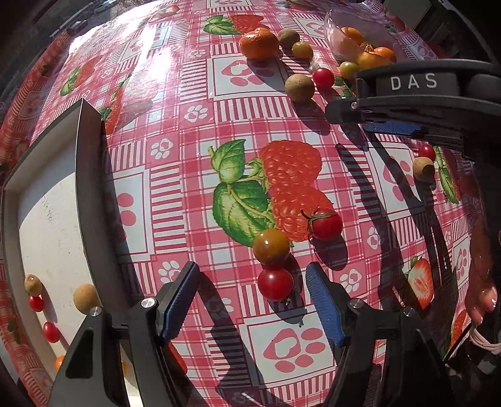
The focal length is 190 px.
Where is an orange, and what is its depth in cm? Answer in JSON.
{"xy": [263, 50], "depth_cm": 13.1}
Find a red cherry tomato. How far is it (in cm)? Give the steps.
Location: (275, 283)
Opposite edges: (257, 284), (293, 284)
Apparent size = 293 - 257 = 36 px
True size ≈ 2.2 cm
Distance from the camera = focal length * true size / apparent size = 190 * 2.2 / 36 = 11.6 cm
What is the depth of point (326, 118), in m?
0.126
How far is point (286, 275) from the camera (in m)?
0.114
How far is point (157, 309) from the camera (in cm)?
7.1
